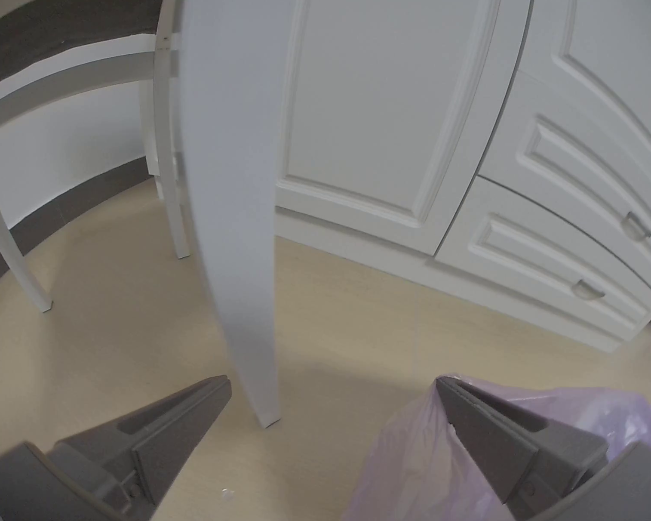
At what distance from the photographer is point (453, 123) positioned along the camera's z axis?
280 millimetres

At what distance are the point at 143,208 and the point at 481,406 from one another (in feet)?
2.651

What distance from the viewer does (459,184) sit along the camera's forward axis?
0.329 meters

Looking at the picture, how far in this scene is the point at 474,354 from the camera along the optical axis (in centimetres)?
34.5

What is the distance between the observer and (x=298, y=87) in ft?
1.055

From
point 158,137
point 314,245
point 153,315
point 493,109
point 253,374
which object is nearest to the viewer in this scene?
point 253,374

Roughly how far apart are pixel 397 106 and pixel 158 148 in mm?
381

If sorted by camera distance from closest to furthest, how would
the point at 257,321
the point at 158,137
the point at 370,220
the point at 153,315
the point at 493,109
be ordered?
the point at 257,321 → the point at 493,109 → the point at 158,137 → the point at 153,315 → the point at 370,220

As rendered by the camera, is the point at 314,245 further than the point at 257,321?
Yes

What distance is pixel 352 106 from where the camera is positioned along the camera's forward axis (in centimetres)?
31.8

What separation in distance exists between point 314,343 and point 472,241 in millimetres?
341

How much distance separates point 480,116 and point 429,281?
1.103ft

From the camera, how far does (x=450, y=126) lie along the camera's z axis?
28.4 centimetres

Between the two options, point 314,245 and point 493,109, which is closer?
point 493,109

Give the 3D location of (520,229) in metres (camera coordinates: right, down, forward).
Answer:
(0.356, -0.062, 0.324)

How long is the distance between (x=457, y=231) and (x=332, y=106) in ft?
1.019

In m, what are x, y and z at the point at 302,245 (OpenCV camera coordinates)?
(-0.053, -0.034, 0.518)

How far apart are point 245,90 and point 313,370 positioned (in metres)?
0.319

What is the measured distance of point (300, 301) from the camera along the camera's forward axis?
1.286 feet

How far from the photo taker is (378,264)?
0.485 m

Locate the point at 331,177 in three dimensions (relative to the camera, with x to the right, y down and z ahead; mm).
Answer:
(11, -154, 402)

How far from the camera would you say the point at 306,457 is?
20.2 cm

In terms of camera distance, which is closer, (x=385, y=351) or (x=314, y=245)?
(x=385, y=351)
